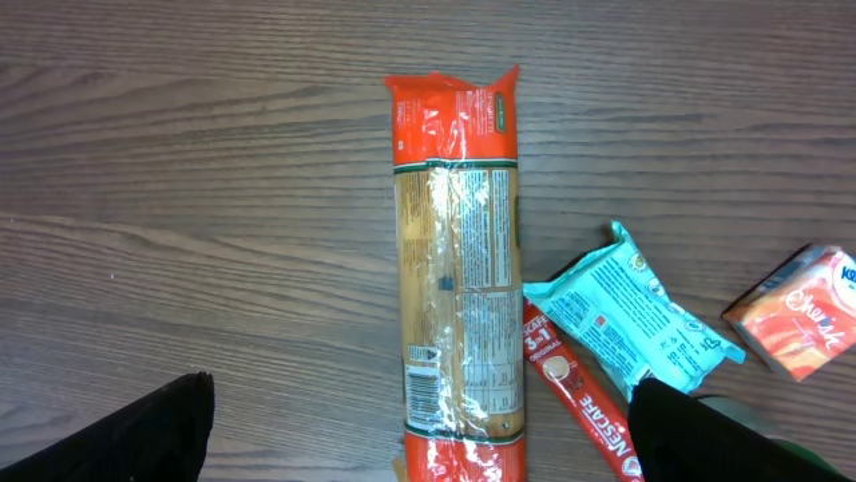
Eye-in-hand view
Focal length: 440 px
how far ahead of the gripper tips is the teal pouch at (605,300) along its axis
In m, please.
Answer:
That'd be 0.165 m.
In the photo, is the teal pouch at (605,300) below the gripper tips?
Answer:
No.
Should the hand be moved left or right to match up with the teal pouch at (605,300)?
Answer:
The answer is right.
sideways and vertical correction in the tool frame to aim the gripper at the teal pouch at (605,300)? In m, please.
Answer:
The gripper should go 0.115 m to the right and 0.080 m down.
